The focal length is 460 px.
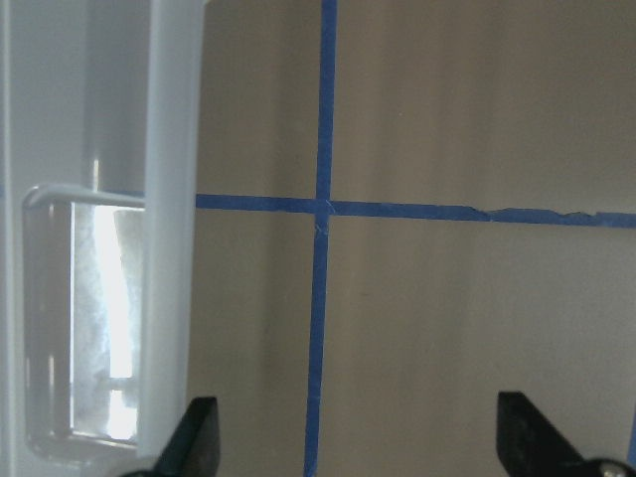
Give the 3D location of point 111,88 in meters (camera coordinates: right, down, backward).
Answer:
(-0.140, -0.101, -0.311)

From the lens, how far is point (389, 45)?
0.995ft

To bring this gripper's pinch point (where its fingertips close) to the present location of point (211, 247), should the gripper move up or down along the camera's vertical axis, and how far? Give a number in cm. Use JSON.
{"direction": "up", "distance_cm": 5.1}

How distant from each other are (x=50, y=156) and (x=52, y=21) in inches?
3.51

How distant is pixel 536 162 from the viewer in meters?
0.312

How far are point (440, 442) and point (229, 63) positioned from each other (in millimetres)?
310

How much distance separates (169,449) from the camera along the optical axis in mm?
114

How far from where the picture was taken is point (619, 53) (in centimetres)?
30.1

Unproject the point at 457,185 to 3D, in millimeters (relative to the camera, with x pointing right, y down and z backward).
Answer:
(94, -36, -316)

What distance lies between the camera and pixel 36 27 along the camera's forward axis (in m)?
0.306

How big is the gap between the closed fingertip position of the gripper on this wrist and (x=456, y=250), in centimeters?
18.9

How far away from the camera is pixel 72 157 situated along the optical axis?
1.046 ft

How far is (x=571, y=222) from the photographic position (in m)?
0.318

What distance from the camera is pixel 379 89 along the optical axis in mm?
308

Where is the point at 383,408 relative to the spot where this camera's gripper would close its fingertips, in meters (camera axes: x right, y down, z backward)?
(0.035, 0.068, -0.181)

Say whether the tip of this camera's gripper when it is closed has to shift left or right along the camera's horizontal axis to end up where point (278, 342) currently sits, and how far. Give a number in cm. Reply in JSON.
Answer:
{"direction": "left", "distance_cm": 4.2}

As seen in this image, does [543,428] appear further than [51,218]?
No

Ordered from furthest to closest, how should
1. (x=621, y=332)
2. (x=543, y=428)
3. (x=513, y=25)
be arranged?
(x=621, y=332) > (x=513, y=25) > (x=543, y=428)

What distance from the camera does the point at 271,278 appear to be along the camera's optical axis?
32.9 cm

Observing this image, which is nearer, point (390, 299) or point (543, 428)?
point (543, 428)

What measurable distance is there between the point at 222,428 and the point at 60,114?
25.2 cm

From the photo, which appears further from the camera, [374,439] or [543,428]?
[374,439]

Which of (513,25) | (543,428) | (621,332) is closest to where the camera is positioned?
(543,428)

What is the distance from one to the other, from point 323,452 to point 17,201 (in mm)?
287

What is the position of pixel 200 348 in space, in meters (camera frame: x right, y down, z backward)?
(-0.087, 0.080, -0.338)

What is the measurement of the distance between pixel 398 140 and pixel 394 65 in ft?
0.161

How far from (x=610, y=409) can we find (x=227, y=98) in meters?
0.354
